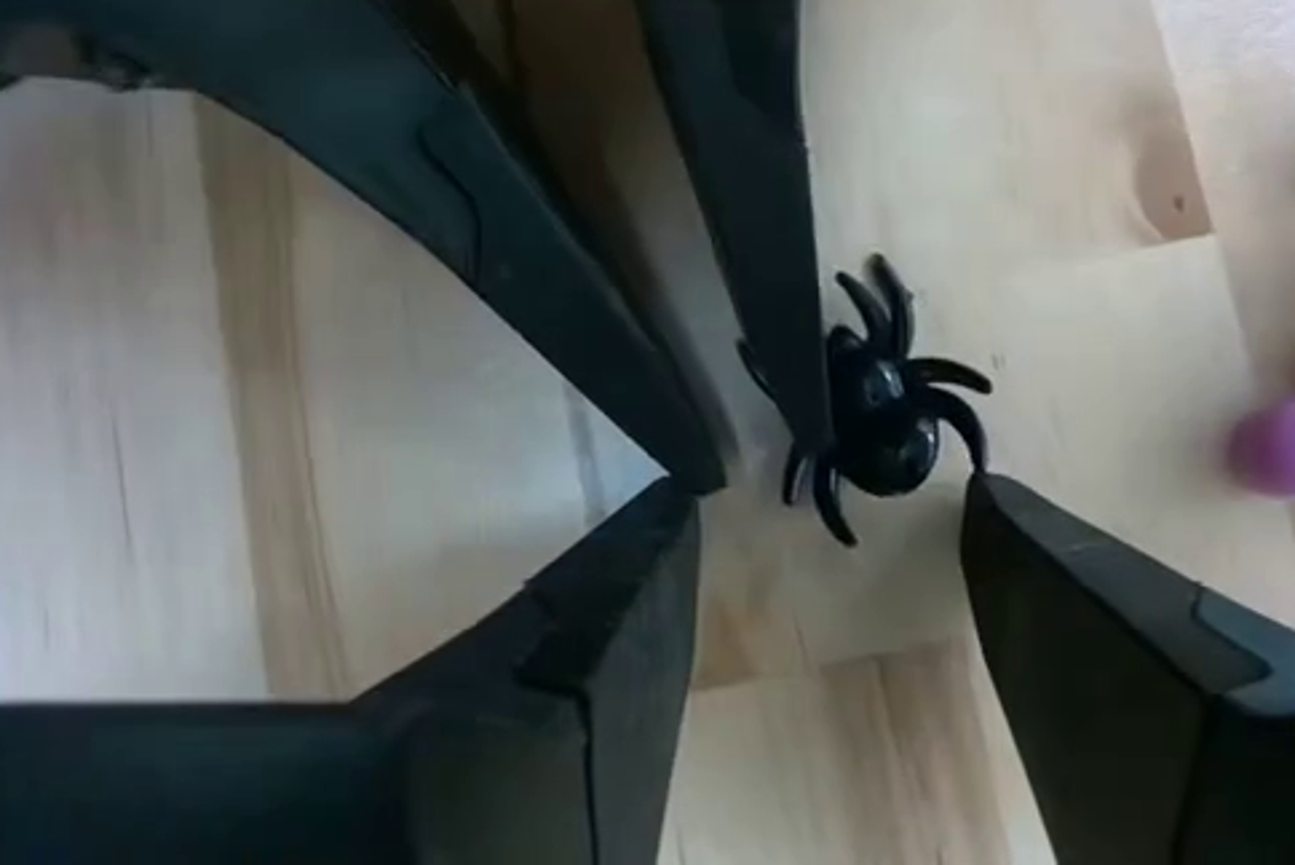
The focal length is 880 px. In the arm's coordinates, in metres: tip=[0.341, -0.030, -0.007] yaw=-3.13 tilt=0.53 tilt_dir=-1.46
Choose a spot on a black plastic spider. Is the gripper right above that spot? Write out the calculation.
Black plastic spider: pixel (881, 411)
Where the gripper would land: (849, 524)
Offset right in the picture ≈ 0.004 m
Offset up in the picture ≈ 0.014 m
Picture right, in the arm's axes = (cos(yaw), sin(yaw)) = (cos(-3.13), sin(-3.13)) = (-1.000, -0.012)
Picture up, in the arm's axes = (-sin(yaw), cos(yaw)) = (0.012, -1.000)
Move = offset right · picture right + offset up · picture up = 0.004 · (-1.000, -0.012) + 0.014 · (0.012, -1.000) = (-0.004, -0.014) m
Target = tip + move = (0.341, -0.030) + (-0.004, -0.014) = (0.337, -0.044) m
Distance to move = √((-0.004)² + (-0.014)²) = 0.015 m
Lined up (within 0.02 m)? 0.015 < 0.02, so yes
